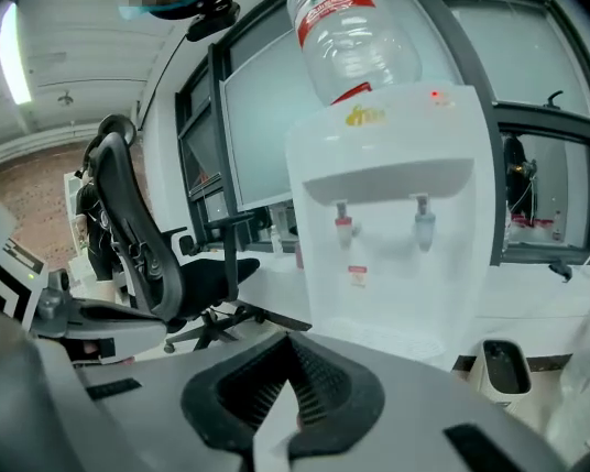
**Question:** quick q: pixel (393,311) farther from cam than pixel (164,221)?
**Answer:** no

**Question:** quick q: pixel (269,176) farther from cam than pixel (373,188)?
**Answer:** yes

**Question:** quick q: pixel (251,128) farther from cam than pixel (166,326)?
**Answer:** yes

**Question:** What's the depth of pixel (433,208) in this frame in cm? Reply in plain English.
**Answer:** 18.8 cm, roughly.

